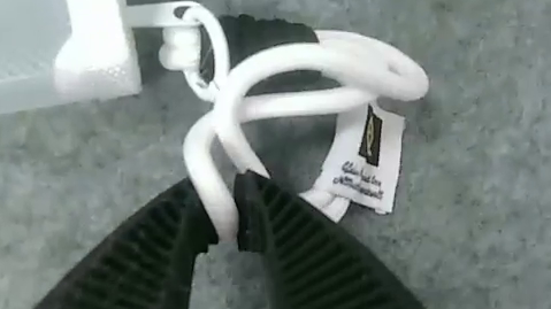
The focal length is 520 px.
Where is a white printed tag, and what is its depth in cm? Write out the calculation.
Pixel: (361, 164)
Edge pixels: (352, 200), (384, 111)
Size in pixels = sqrt((384 - 352)**2 + (200 - 111)**2) = 95 px
Physical size ~ 2.5 cm
Depth = focal length * physical size / size in pixels = 520 * 2.5 / 95 = 13.7 cm
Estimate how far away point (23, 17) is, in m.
0.131
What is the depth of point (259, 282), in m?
0.136
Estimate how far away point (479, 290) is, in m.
0.146
